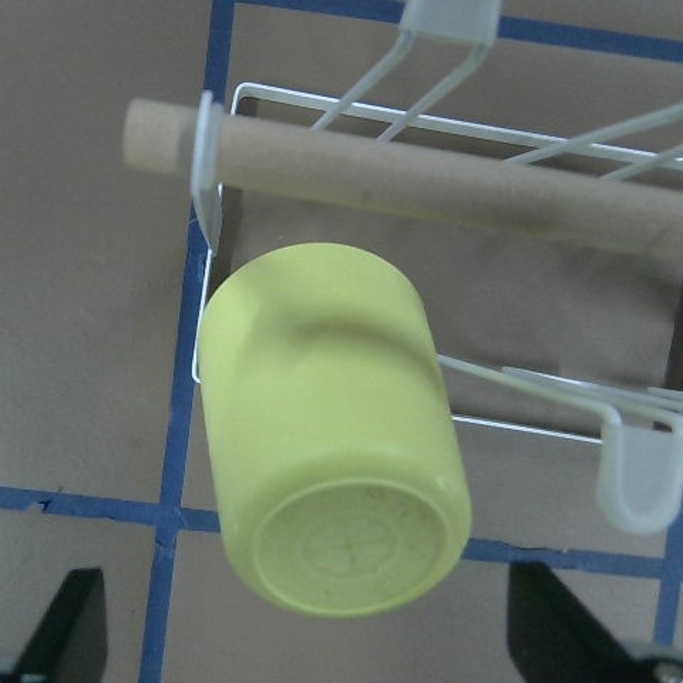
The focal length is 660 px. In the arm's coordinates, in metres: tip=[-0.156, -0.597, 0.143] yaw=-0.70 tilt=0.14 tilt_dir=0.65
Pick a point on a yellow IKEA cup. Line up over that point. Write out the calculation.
Yellow IKEA cup: pixel (325, 478)
Going straight down, the gripper lands at: (302, 579)
Error right in the picture ≈ 0.003 m
Error up in the picture ≈ 0.029 m
Picture right, in the arm's axes = (cos(yaw), sin(yaw)) = (cos(-0.70), sin(-0.70)) = (0.765, -0.644)
Picture up, in the arm's axes = (-sin(yaw), cos(yaw)) = (0.644, 0.765)
Move = error right × picture right + error up × picture up = 0.003 × (0.765, -0.644) + 0.029 × (0.644, 0.765) = (0.021, 0.020) m
New position = tip + move = (-0.156, -0.597) + (0.021, 0.020) = (-0.135, -0.577) m
Distance to move = √(0.021² + 0.020²) = 0.029 m
Lined up before the move (within 0.02 m)? 0.029 ≥ 0.02, so no
